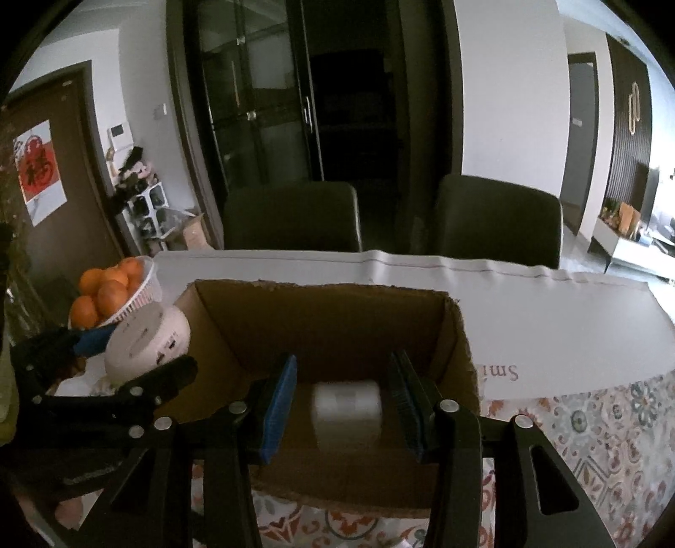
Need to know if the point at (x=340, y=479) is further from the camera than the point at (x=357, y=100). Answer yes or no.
no
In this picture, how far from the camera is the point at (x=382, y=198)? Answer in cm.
roughly 144.1cm
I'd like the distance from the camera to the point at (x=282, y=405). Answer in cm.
roughly 8.8cm
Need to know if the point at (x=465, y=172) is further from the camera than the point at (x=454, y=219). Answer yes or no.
yes
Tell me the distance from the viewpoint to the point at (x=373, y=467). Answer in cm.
roughly 20.4cm
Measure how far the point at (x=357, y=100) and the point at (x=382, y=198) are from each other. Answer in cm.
roughly 59.4cm
